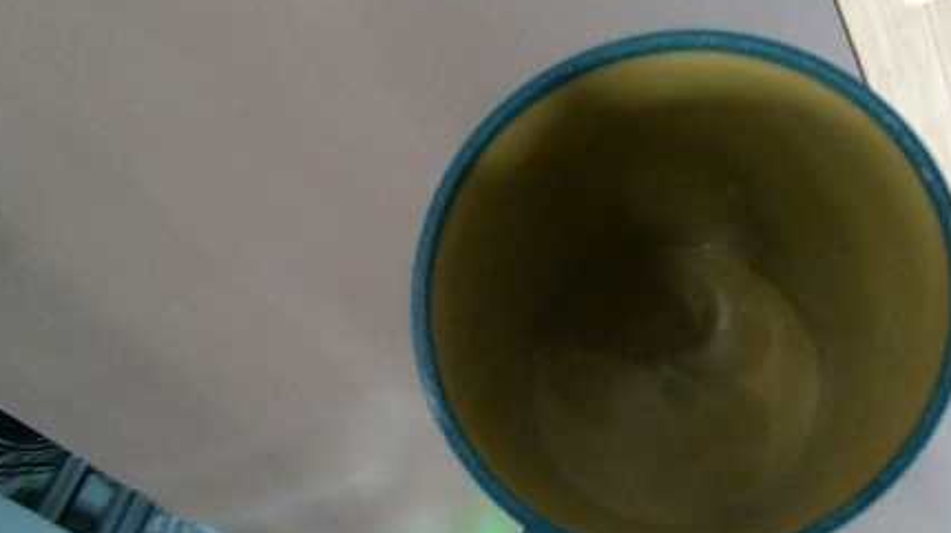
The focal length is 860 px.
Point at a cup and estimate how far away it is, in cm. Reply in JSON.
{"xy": [691, 268], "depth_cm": 21.6}
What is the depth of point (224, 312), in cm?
69.3
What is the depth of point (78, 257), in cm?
65.6
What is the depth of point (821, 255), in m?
0.17
